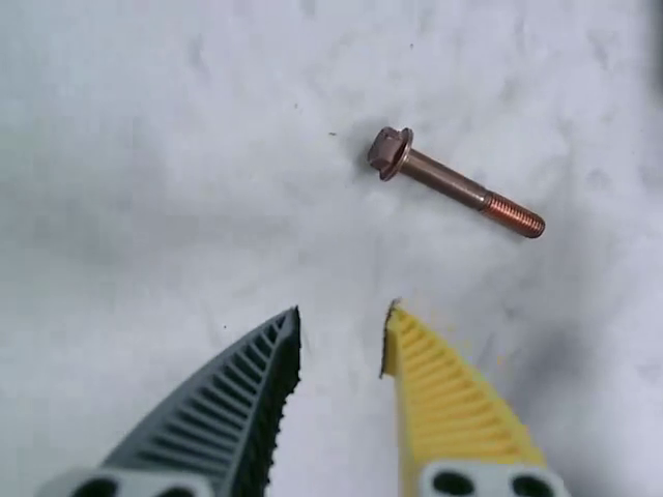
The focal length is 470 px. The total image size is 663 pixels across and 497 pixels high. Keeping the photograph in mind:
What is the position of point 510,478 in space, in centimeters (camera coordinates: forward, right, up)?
(7.4, 2.8, -3.7)

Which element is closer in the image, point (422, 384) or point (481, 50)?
point (422, 384)

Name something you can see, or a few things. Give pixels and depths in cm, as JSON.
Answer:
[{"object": "counter", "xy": [156, 155], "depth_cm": 17.7}, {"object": "copper bolt", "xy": [453, 183], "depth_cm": 18.2}]

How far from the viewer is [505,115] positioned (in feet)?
0.618

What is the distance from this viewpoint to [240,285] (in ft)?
0.613

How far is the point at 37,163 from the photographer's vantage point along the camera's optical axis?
0.173 m

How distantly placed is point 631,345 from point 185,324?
0.633 ft

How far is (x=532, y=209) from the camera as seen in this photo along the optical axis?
0.195 metres

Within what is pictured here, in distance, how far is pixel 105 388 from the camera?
0.612 ft

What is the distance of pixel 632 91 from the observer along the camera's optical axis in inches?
7.59

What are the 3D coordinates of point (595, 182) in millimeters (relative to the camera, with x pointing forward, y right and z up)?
(196, 110, 27)

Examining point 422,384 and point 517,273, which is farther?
point 517,273

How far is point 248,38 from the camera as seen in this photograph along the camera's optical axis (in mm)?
175

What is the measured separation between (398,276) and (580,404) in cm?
10.3

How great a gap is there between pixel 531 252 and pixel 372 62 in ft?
0.334

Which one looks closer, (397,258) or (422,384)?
(422,384)

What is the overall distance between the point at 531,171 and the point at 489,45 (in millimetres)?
53

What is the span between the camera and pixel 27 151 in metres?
0.172
